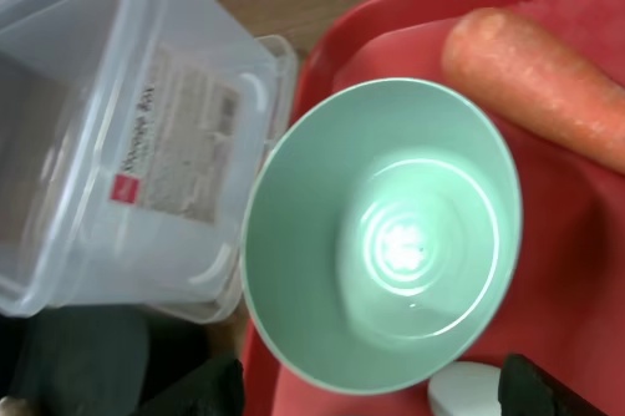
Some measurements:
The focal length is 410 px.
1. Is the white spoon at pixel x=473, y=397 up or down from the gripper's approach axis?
Down
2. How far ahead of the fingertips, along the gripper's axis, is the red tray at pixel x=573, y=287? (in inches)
2.3 in
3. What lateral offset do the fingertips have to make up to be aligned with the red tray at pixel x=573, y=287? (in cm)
Right: 7.7 cm
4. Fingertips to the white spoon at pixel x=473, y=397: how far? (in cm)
7.6 cm
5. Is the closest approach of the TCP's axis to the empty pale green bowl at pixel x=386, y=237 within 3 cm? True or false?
True
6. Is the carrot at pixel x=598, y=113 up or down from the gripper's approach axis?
Up
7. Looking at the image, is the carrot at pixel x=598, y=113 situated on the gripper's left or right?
Right
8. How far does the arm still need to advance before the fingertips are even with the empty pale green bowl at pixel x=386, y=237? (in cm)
10.2 cm
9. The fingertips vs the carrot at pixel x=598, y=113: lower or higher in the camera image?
Lower
